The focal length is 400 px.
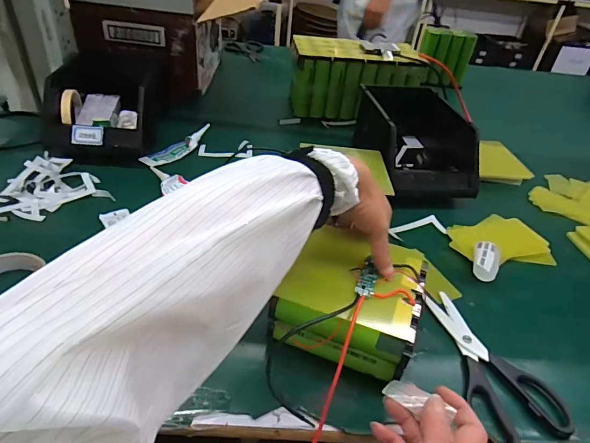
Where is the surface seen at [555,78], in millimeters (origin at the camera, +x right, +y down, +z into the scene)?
(931, -509, 1435)

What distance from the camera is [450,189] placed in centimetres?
65.1

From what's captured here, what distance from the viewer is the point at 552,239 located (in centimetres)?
62.2

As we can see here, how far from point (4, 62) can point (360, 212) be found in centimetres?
73.3

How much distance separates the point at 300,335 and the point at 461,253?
293 millimetres

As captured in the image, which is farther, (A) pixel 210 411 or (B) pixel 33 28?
(B) pixel 33 28

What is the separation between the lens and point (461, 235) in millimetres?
600

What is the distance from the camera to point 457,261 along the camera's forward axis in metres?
0.559

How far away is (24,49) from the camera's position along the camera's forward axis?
721mm

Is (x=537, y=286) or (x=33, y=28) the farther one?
(x=33, y=28)

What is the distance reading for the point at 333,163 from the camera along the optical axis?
1.168 feet

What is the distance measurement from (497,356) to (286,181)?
1.054ft

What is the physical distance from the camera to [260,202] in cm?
27.6

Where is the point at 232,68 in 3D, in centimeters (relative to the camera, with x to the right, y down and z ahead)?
(-17.6, -42.9, 112.9)

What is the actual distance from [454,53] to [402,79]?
33.3 centimetres

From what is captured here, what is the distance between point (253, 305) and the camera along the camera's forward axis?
0.282 m

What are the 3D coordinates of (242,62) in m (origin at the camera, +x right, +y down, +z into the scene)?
(-0.154, -0.463, 1.168)

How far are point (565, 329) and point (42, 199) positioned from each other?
28.56 inches

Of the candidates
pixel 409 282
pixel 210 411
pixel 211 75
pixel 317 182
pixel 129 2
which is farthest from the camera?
pixel 211 75

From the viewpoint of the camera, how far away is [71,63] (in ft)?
2.388

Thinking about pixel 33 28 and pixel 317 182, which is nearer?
pixel 317 182

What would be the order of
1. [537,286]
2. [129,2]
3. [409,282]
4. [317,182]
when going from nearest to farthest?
[317,182] < [409,282] < [537,286] < [129,2]

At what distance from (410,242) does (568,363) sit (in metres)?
0.233
